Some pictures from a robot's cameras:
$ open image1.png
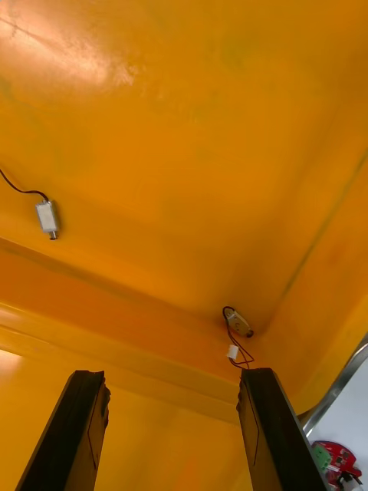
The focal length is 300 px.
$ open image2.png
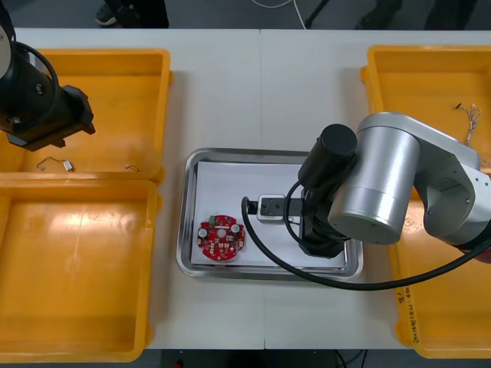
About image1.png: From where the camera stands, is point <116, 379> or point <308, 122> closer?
point <116, 379>
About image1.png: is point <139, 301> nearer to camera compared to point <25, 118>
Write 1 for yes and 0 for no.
0
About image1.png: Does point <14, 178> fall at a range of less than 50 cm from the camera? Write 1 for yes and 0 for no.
1
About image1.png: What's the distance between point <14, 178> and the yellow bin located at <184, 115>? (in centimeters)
about 12.7 cm
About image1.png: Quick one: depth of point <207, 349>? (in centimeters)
about 21.4 cm
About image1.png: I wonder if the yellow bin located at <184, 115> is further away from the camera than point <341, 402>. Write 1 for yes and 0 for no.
0
